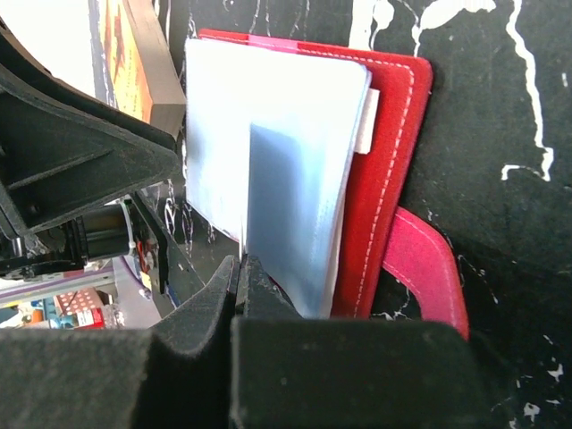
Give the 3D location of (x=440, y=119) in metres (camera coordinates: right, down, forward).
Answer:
(0.040, -0.025, 0.105)

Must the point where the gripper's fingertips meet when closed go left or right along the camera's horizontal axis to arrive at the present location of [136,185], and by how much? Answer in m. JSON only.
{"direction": "left", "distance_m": 0.060}

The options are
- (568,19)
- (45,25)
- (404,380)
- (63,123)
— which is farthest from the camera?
(45,25)

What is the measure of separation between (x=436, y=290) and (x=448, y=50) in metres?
0.06

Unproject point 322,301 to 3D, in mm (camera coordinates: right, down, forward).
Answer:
(12, 30, 135)

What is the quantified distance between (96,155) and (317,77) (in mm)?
117

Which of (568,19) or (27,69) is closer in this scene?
(568,19)

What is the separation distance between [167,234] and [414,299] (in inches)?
11.26

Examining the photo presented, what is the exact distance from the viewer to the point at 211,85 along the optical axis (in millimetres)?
192

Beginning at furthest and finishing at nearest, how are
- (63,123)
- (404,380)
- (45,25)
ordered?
1. (45,25)
2. (63,123)
3. (404,380)

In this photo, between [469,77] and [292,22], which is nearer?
[469,77]

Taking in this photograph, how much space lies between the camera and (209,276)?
276mm

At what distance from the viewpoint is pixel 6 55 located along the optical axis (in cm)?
18.7

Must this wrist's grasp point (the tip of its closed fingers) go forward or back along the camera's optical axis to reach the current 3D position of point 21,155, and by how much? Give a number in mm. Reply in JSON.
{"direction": "forward", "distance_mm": 21}

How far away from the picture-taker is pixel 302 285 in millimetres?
140

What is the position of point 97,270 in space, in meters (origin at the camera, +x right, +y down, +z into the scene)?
(-0.370, 0.110, 0.735)

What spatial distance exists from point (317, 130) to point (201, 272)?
192 millimetres

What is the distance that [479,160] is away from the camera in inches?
3.85

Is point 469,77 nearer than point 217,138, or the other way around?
point 469,77

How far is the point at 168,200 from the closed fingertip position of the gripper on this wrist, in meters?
0.21

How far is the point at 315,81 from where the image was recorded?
126mm

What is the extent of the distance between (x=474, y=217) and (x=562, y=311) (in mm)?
28

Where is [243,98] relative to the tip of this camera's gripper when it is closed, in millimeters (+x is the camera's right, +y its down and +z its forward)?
(-1, -69, 20)

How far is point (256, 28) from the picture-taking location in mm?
172

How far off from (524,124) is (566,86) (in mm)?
10

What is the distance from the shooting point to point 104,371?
3.1cm

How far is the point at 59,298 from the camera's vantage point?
2.598 feet
